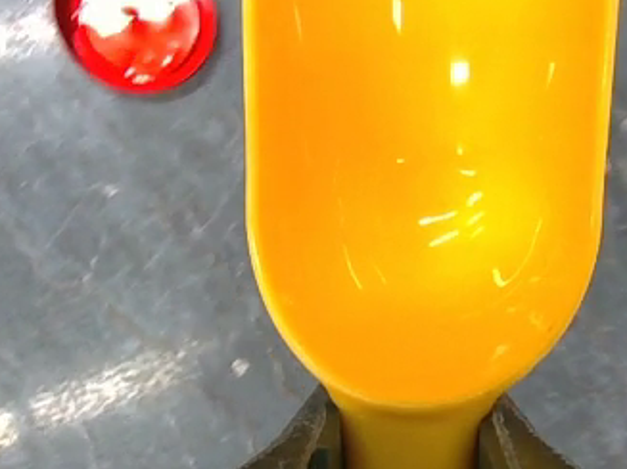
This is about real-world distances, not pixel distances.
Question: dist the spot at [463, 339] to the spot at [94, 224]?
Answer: roughly 265 millimeters

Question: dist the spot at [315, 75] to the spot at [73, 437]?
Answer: roughly 288 millimeters

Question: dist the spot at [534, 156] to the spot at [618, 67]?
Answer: roughly 283 millimeters

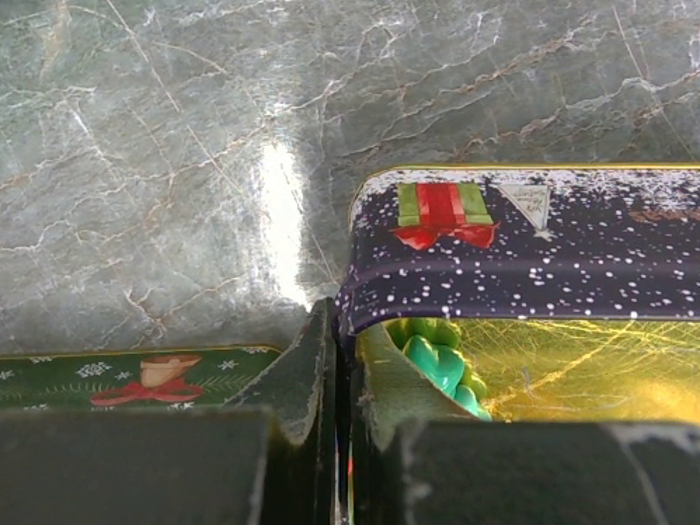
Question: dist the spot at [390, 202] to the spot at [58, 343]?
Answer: roughly 152 millimeters

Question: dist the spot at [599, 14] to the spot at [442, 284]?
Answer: roughly 130 millimeters

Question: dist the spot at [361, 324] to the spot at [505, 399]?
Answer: roughly 115 millimeters

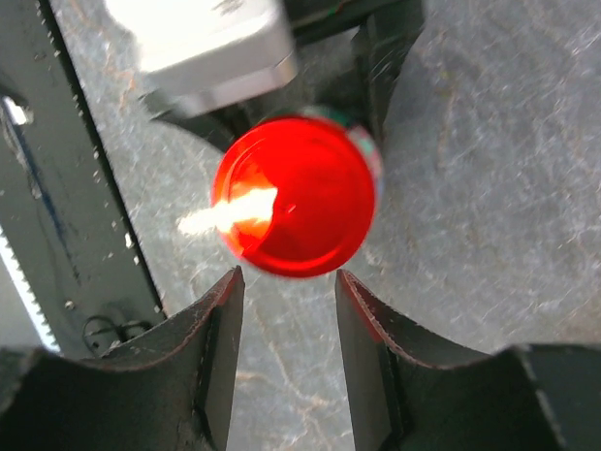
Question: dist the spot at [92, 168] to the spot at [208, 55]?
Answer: roughly 243 millimeters

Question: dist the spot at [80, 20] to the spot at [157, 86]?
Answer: roughly 227 millimeters

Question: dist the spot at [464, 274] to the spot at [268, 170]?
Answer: roughly 199 millimeters

